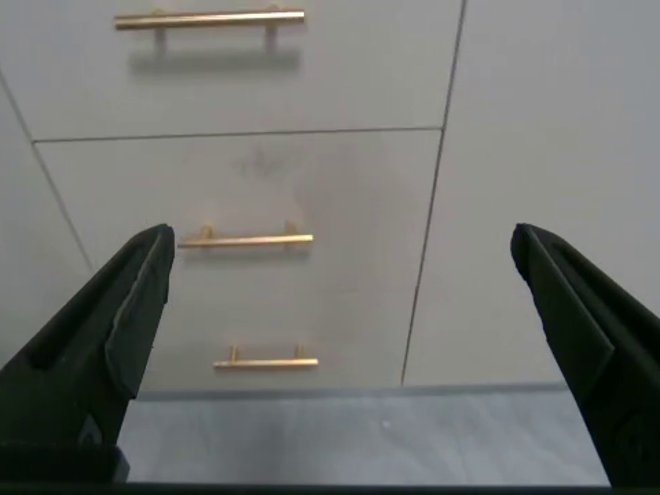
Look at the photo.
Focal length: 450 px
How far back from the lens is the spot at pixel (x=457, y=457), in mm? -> approximately 749 mm
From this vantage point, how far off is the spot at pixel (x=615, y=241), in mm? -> approximately 591 mm
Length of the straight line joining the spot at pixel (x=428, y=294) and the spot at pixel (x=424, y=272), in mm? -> approximately 42 mm
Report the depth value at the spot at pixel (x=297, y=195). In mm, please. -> approximately 526 mm
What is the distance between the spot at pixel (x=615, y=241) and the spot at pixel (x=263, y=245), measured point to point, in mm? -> approximately 455 mm
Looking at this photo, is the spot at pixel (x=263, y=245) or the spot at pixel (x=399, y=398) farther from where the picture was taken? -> the spot at pixel (x=399, y=398)
